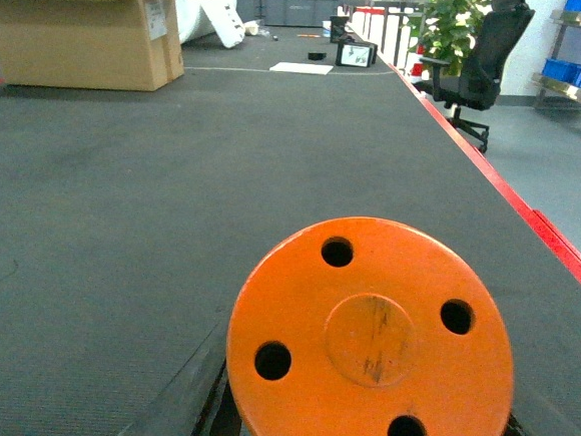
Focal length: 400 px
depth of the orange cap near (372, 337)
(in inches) It's roughly 2.6 in from the lens.
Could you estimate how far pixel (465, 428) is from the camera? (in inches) Maybe 2.4 in.
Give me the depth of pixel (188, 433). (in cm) Roughly 6.1 cm.
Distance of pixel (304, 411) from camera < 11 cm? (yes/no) yes
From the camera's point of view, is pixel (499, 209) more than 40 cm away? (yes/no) yes
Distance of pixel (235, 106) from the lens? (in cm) 104.8 cm.
